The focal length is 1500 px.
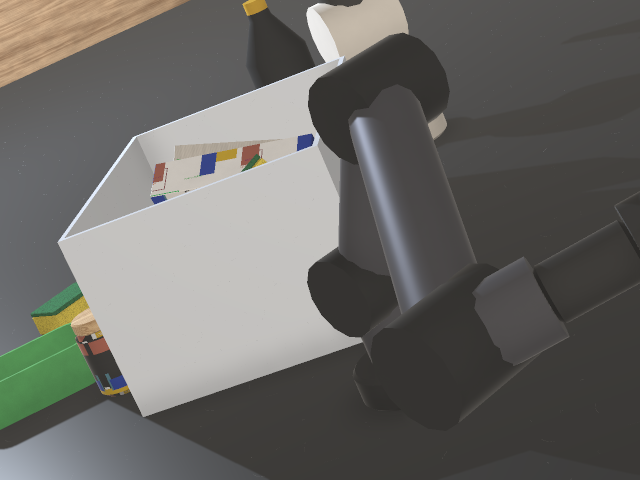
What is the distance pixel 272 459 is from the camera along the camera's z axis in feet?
4.662

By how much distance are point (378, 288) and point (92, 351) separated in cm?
48.5

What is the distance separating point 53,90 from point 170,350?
2802 millimetres

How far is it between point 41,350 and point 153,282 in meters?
0.362

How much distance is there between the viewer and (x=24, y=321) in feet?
7.220

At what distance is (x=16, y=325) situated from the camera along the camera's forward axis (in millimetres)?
2198

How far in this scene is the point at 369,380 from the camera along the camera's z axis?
141.2 cm

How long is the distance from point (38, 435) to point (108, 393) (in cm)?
9.3

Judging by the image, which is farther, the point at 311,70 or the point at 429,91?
the point at 311,70

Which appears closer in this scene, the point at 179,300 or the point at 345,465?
the point at 345,465

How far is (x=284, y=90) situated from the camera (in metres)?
1.921

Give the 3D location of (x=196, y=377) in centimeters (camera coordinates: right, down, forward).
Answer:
(-13.5, 15.0, 163.3)

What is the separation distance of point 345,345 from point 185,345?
0.174 meters

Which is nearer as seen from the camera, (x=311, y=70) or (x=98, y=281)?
(x=98, y=281)

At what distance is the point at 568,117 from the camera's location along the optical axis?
205.7cm

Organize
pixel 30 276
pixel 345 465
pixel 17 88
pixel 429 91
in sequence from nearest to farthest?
pixel 429 91 → pixel 345 465 → pixel 30 276 → pixel 17 88

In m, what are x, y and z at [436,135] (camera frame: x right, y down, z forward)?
(0.173, -0.155, 2.219)

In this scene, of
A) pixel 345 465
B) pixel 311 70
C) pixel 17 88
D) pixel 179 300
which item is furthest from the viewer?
pixel 17 88

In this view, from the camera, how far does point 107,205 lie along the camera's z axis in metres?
1.762

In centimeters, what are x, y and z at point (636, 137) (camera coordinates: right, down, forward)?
(39.4, -12.8, 186.4)

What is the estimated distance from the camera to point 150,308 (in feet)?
5.281

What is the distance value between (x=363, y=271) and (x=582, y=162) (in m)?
0.582

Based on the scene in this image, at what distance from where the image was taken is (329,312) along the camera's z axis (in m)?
1.414
